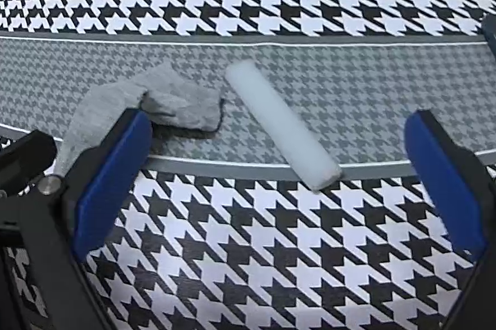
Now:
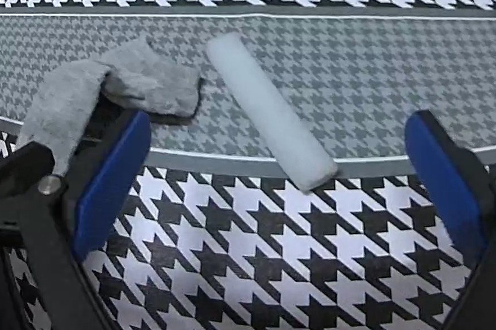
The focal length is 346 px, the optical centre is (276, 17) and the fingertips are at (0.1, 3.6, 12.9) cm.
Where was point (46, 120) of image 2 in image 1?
[86, 134]
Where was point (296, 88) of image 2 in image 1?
[305, 106]
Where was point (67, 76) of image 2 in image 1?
[105, 96]
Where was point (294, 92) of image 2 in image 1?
[303, 109]
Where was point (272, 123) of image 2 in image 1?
[286, 136]
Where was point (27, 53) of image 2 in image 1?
[55, 75]
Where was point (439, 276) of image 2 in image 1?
[432, 261]
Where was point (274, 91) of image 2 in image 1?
[287, 109]
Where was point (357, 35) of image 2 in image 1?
[356, 61]
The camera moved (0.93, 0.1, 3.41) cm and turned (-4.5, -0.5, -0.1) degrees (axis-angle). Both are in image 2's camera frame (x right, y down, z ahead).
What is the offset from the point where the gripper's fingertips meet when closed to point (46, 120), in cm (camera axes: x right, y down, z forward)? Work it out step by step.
Same point in image 1: (86, 134)
Lens distortion: too large to triangulate
Depth by eye ≈ 14.3 cm
Right of the camera ≈ -11.9 cm
Down from the camera ≈ 5.3 cm
Offset = (right, down, depth) - fingertips = (-11.9, 5.3, 14.3) - (0.1, 3.6, 12.9) = (-12.0, 1.7, 1.4) cm
If I closed now, would that point be between the fingertips? no
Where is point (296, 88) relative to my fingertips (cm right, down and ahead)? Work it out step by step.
Same point in image 1: (305, 106)
Lens distortion: small
Corrected for the turn = (305, 106) rotated by (4.5, 0.5, 0.1) degrees = (307, 78)
Disparity in x = 307 - 296 = 11 px
Pixels from centre = 307 - 276 = 31 px
Depth = (focal length * move right - pixels from centre * move ahead) / disparity = (346 * 0.93 - 31 * 3.41) / 11 = (321.78 - 105.71) / 11 = 216.07 / 11 = 19.6 cm
Right of the camera = (x - centre x) * depth / focal length = (296 - 276) * 19.6 / 346 = 1.1 cm
Down from the camera = (y - centre y) * depth / focal length = (88 - 17) * 19.6 / 346 = 4.0 cm
Offset = (right, down, depth) - fingertips = (1.1, 4.0, 19.6) - (0.1, 3.6, 12.9) = (1.0, 0.4, 6.7) cm
If I closed now, would that point be between the fingertips? no
